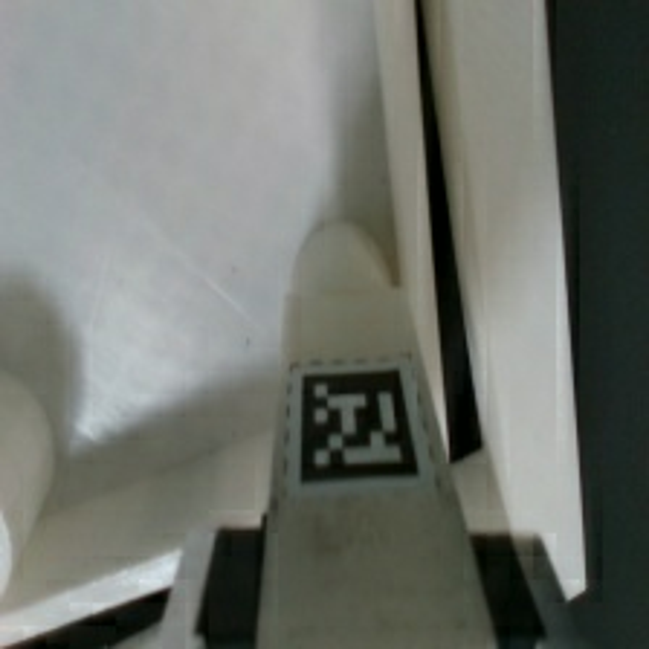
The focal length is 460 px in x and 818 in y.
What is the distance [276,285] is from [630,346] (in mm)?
116

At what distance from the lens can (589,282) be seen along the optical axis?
5.70 inches

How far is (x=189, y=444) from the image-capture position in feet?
0.476

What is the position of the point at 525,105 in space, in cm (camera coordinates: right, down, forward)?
(4.6, -2.8, 10.7)

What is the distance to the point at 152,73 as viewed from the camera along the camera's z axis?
4.88 inches

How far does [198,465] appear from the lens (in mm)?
143

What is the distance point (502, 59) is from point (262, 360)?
0.274 ft

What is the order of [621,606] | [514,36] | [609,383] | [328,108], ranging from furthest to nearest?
[621,606]
[609,383]
[328,108]
[514,36]

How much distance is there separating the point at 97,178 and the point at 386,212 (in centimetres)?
8.2

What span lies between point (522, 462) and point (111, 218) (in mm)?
122

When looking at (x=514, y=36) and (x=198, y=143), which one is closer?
(x=514, y=36)

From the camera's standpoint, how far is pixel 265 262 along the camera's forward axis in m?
0.138

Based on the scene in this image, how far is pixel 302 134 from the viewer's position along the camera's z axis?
0.129 meters

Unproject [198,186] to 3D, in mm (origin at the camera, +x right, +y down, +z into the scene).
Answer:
(-38, -21, 132)

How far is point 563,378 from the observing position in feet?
0.409

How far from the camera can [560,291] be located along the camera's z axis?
0.118 m

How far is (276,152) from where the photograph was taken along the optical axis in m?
0.130

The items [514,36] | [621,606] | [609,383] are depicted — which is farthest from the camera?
[621,606]

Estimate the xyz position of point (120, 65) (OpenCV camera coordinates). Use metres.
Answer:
(-0.056, -0.038, 0.123)

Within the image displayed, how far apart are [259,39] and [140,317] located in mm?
60
